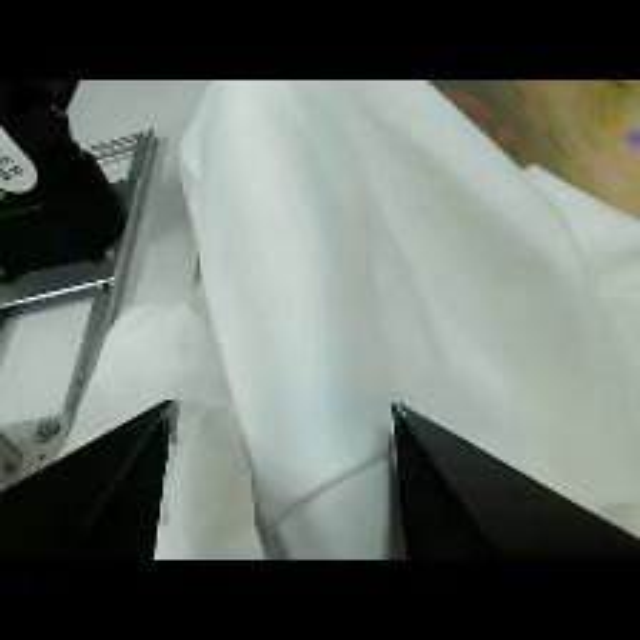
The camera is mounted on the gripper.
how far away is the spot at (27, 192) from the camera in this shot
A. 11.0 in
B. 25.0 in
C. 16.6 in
B
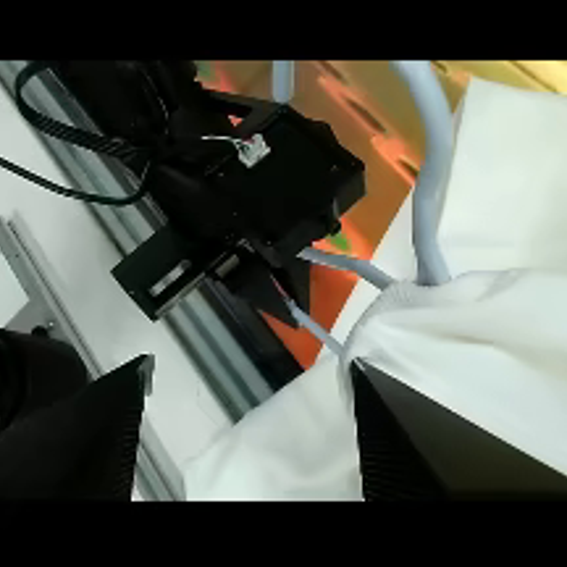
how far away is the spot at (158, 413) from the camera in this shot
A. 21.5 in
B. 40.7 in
A
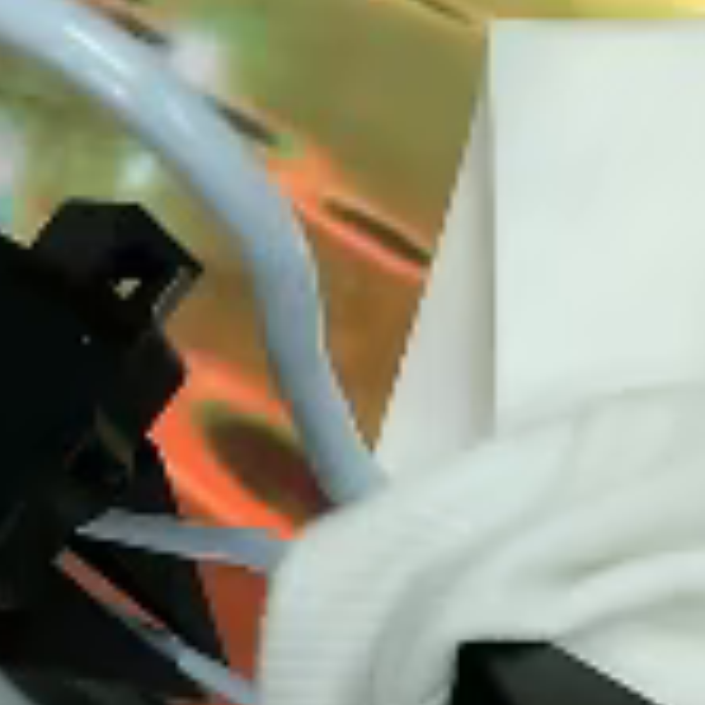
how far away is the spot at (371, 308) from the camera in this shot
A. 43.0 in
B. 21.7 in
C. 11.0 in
B
